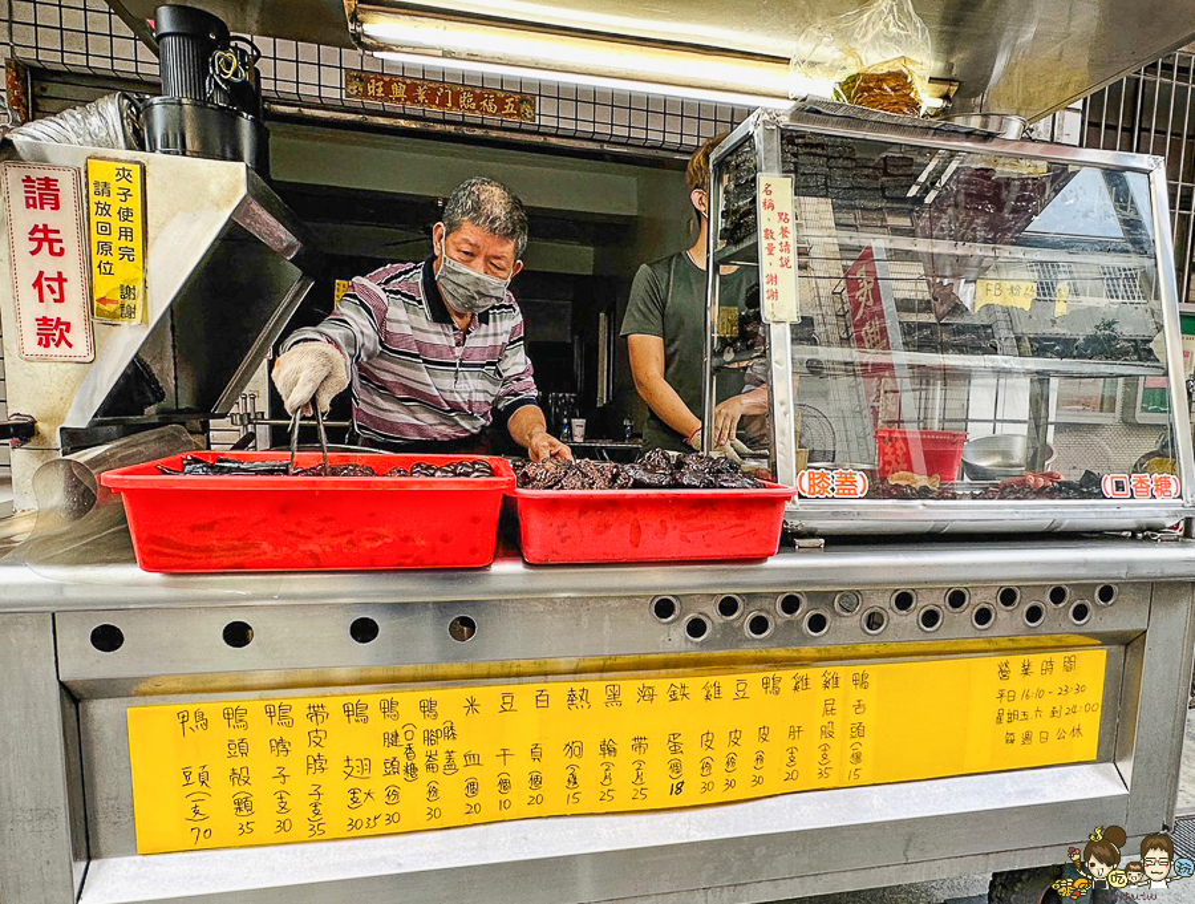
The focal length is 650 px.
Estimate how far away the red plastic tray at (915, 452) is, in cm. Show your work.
Edges: (876, 450), (962, 456)
True size ≈ 19.7 cm
Size in pixels = √((962 - 876)² + (456 - 450)²) = 86 px
Depth = focal length · true size / size in pixels = 650 · 19.7 / 86 = 148.9 cm
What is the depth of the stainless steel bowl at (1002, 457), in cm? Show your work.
Edges: (962, 463), (1052, 449)
True size ≈ 22.3 cm
Size in pixels = √((1052 - 962)² + (463 - 449)²) = 91 px
Depth = focal length · true size / size in pixels = 650 · 22.3 / 91 = 159.3 cm
